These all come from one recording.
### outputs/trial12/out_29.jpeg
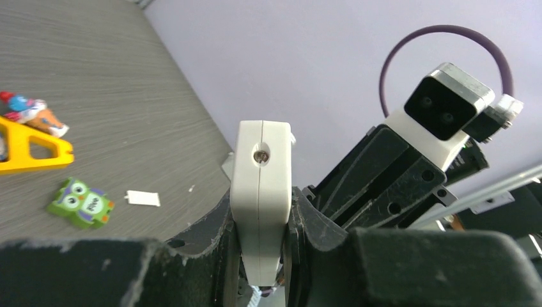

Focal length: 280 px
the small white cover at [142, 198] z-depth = 0.474 m.
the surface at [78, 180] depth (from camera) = 0.393 m.
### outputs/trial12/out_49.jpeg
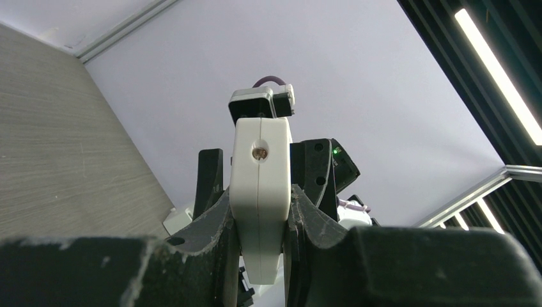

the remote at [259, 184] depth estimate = 0.087 m.
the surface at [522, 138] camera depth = 2.094 m.
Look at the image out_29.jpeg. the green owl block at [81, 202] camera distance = 0.363 m.
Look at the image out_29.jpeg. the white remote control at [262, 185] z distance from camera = 0.088 m.
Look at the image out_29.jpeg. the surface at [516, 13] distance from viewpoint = 0.659 m.
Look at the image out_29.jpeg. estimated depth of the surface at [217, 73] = 0.861 m.
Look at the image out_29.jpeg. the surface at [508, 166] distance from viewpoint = 0.734 m.
